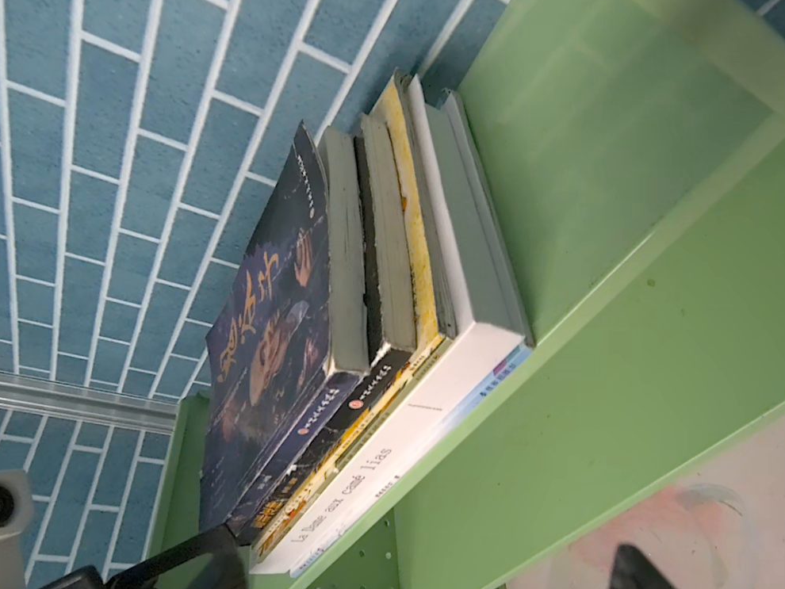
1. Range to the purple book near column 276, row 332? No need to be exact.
Judging by eye, the purple book near column 276, row 332 is 0.29m from the camera.
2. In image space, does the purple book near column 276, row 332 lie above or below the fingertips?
In the photo, the purple book near column 276, row 332 is above the fingertips.
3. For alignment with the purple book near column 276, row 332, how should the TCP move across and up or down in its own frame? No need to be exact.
Aligning the claw with the purple book near column 276, row 332 in the gripper's own frame takes 0.07m to the left and 0.07m down.
